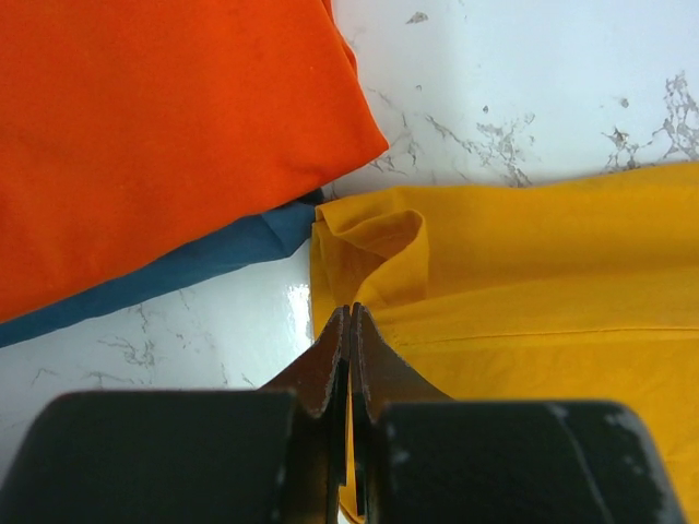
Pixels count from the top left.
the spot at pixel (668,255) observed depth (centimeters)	24.1
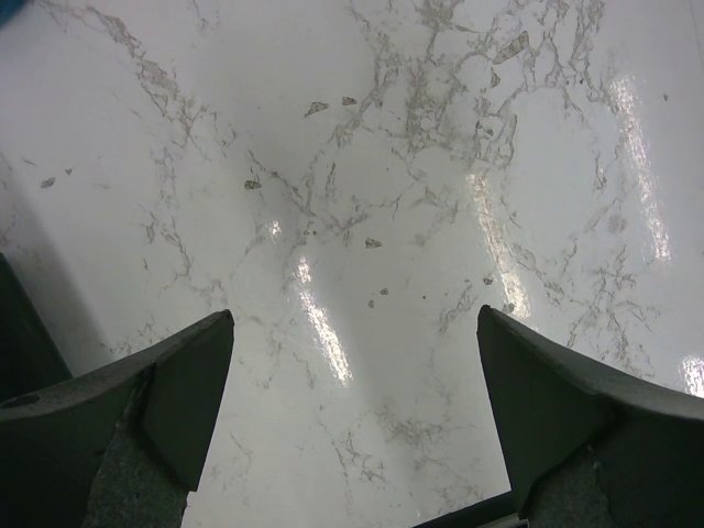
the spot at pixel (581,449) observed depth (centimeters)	8.1
